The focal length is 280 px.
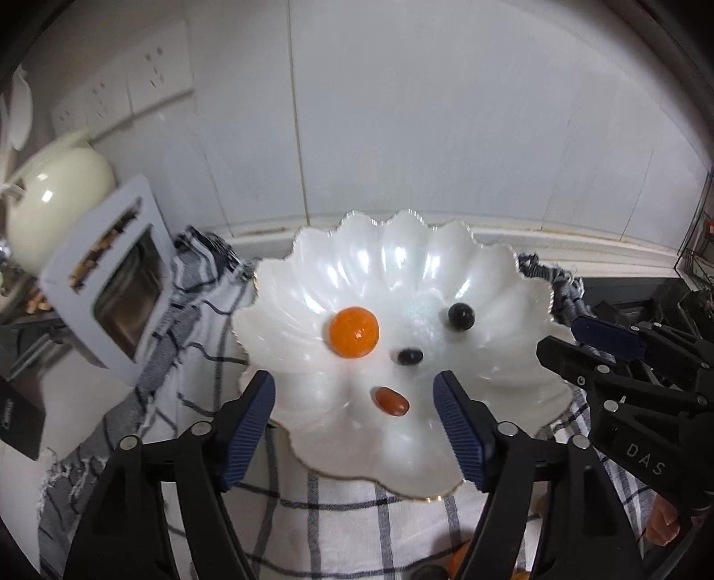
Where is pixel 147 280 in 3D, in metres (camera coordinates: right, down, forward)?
(-0.252, -0.027, 0.264)

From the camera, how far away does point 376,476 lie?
0.13 m

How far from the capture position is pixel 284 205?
1.003 feet

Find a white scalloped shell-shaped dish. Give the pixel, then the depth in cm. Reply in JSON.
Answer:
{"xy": [446, 268], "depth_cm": 30.1}

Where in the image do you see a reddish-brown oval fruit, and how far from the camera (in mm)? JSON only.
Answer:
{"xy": [392, 402], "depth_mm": 202}

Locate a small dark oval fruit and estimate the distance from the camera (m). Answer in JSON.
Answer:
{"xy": [410, 356], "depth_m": 0.234}

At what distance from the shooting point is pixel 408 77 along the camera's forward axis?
0.656 feet

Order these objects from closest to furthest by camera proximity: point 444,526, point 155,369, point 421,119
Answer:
1. point 444,526
2. point 155,369
3. point 421,119

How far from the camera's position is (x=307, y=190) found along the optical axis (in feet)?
0.96

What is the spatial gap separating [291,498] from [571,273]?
46.8cm

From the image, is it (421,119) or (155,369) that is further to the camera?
(421,119)

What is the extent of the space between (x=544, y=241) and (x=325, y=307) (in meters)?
0.34

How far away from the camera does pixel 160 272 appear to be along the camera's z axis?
29.0 centimetres

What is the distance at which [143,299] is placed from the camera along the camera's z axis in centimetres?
25.6

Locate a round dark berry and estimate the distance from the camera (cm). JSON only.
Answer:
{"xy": [462, 317], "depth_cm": 25.1}

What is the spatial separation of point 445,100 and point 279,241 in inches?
10.00

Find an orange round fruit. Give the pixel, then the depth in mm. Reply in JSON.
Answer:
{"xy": [353, 331], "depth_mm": 227}

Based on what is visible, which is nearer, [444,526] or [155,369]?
[444,526]

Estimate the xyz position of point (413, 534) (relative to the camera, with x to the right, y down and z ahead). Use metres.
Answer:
(0.043, 0.169, 0.144)

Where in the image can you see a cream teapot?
(53, 210)

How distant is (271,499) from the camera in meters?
0.16

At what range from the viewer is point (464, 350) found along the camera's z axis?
0.813 feet

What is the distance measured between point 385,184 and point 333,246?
0.319 ft
